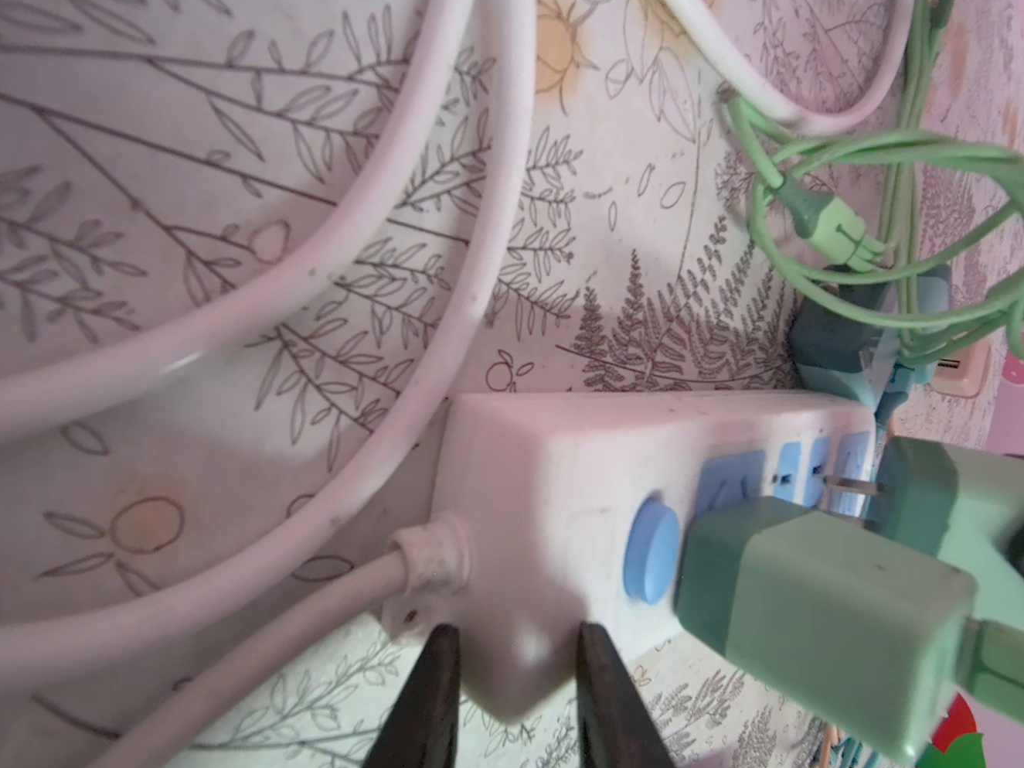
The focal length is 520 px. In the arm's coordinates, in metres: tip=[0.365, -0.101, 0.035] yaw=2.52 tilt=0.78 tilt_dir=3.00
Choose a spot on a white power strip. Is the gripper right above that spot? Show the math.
White power strip: pixel (555, 465)
Going straight down, the gripper lands at: (524, 642)
Gap right in the image ≈ 0.001 m
Gap up in the image ≈ 0.034 m
Image right, in the arm's axes = (cos(yaw), sin(yaw)) = (cos(2.52), sin(2.52)) = (-0.813, 0.582)
Image up, in the arm's axes = (-sin(yaw), cos(yaw)) = (-0.582, -0.813)
Move = gap right × image right + gap up × image up = 0.001 × (-0.813, 0.582) + 0.034 × (-0.582, -0.813) = (-0.021, -0.027) m
New position = tip + move = (0.365, -0.101) + (-0.021, -0.027) = (0.344, -0.128) m
Distance to move = √((-0.021)² + (-0.027)²) = 0.034 m
Lined up (within 0.02 m)? 0.034 ≥ 0.02, so no
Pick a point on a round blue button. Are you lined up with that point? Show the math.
Round blue button: pixel (653, 546)
Going straight down, the gripper lands at: (524, 642)
Gap right in the image ≈ 0.025 m
Gap up in the image ≈ 0.013 m
Image right, in the arm's axes = (cos(yaw), sin(yaw)) = (cos(2.52), sin(2.52)) = (-0.813, 0.582)
Image up, in the arm's axes = (-sin(yaw), cos(yaw)) = (-0.582, -0.813)
Move = gap right × image right + gap up × image up = 0.025 × (-0.813, 0.582) + 0.013 × (-0.582, -0.813) = (-0.028, 0.004) m
New position = tip + move = (0.365, -0.101) + (-0.028, 0.004) = (0.337, -0.097) m
Distance to move = √((-0.028)² + 0.004²) = 0.028 m
Lined up (within 0.02 m)? 0.028 ≥ 0.02, so no
